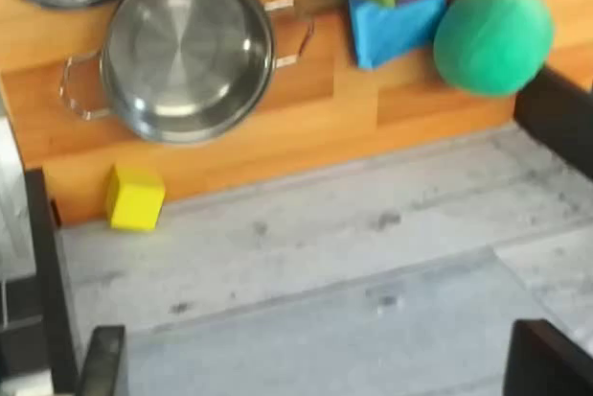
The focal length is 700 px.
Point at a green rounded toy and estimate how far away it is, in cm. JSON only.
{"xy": [497, 27], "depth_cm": 41.1}
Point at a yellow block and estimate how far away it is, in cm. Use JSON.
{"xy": [135, 182], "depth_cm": 43.8}
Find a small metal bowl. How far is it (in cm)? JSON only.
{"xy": [191, 62], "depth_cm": 41.4}
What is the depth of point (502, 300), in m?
0.370
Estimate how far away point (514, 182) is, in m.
0.446
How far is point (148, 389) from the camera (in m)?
0.347
